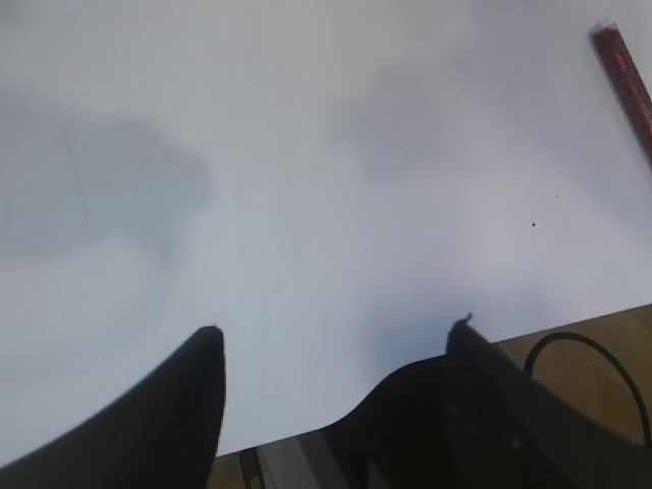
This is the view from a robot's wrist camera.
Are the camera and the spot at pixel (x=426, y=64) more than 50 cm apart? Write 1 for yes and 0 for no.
0
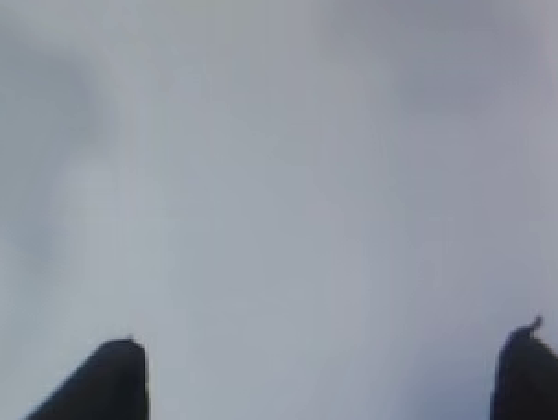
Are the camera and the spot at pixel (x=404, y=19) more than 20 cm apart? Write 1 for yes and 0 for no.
1
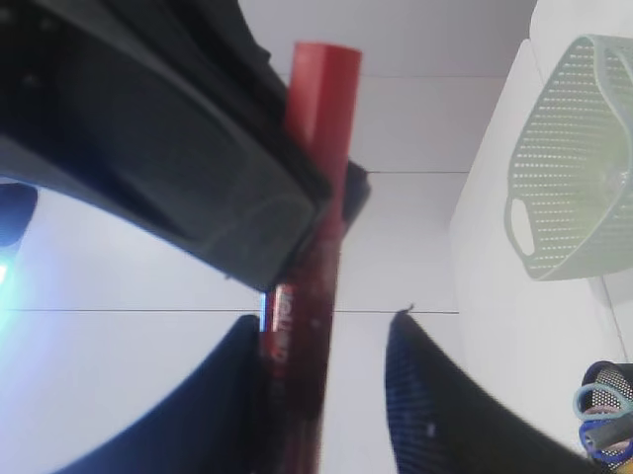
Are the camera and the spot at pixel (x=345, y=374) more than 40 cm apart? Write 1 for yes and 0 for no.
1
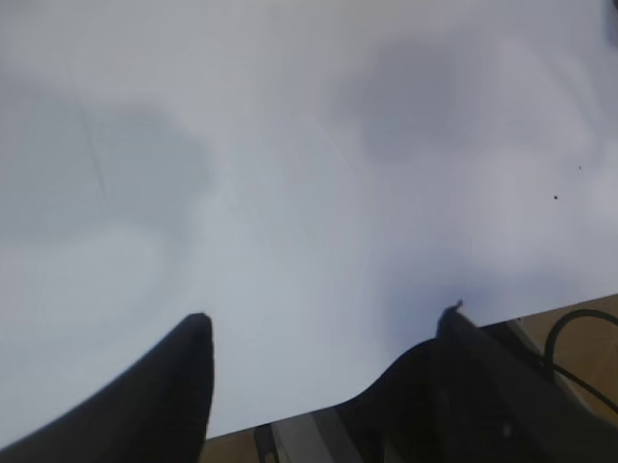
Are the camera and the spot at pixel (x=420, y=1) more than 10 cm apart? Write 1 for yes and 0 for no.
1
